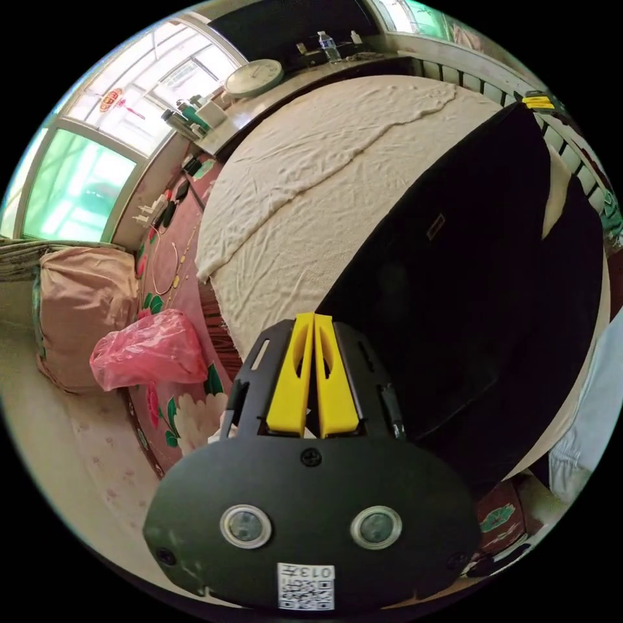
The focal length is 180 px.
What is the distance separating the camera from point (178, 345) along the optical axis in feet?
1.674

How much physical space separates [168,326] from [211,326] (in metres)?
0.241

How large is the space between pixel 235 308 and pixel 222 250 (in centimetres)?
17.9

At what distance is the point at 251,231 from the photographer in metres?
0.420

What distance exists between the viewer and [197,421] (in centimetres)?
62.3

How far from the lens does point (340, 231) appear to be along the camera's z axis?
339mm

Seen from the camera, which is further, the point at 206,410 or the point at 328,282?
the point at 206,410

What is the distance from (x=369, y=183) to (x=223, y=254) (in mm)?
406

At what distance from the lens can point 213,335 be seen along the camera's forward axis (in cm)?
44.3

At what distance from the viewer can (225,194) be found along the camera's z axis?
0.493 m

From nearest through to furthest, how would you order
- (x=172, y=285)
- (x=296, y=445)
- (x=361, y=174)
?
(x=296, y=445) < (x=361, y=174) < (x=172, y=285)

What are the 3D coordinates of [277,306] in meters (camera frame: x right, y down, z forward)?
(-0.075, -0.022, 0.375)

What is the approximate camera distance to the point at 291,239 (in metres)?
0.378

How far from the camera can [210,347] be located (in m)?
0.583

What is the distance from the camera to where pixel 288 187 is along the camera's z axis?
39.4 centimetres

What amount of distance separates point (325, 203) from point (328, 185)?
2.20 inches

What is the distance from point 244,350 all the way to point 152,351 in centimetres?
35.4

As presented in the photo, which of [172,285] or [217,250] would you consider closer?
[217,250]

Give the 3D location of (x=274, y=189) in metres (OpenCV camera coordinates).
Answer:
(-0.105, -0.341, 0.412)

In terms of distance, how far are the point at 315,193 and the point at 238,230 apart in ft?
0.736

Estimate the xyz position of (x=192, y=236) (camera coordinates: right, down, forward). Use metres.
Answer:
(-0.564, -0.375, 0.693)

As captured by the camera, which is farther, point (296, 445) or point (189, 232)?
point (189, 232)

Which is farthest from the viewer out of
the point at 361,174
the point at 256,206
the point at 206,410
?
the point at 206,410
